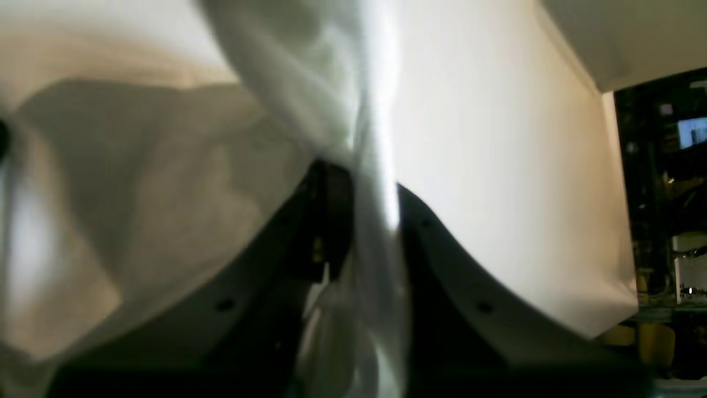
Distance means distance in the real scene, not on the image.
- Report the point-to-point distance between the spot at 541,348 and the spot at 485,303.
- 0.5 inches.
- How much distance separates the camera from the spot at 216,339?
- 1.9 inches.
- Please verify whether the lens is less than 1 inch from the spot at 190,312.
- No.
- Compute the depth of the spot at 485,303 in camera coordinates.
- 2.3 inches.
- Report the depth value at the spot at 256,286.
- 2.4 inches.
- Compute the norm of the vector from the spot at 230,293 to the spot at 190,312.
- 0.3 inches.
